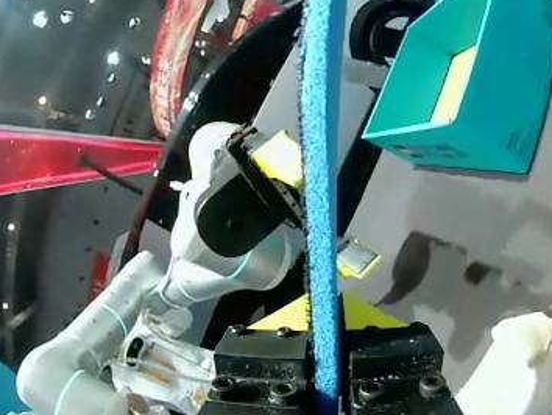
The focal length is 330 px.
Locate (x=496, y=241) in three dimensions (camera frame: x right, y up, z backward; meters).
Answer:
(0.280, -0.050, -0.356)

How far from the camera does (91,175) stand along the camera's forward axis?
6.442 metres

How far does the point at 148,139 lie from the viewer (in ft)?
22.319

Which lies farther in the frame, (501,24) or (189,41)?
(189,41)

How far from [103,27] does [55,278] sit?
17.689ft

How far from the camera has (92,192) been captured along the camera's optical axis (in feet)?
21.155

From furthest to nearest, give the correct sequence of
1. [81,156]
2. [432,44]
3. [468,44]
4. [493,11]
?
1. [81,156]
2. [432,44]
3. [468,44]
4. [493,11]

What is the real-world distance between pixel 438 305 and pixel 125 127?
24.317ft

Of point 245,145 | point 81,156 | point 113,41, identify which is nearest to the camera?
point 245,145

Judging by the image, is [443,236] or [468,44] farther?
[468,44]

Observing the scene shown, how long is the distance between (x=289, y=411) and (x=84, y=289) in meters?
7.788

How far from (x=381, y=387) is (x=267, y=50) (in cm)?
274.9

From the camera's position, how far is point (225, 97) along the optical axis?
2.587m

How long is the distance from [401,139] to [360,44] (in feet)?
7.705

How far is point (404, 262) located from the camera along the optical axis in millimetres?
575

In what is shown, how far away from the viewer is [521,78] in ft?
1.014

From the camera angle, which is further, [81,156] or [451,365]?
[81,156]

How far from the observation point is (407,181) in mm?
693

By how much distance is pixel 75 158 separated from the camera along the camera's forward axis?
19.770 ft

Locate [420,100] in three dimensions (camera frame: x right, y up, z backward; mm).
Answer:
(321, 240, -666)

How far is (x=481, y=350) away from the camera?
1.011 ft

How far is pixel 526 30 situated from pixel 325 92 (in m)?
0.448

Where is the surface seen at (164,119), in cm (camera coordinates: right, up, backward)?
(-237.8, 177.3, -649.4)
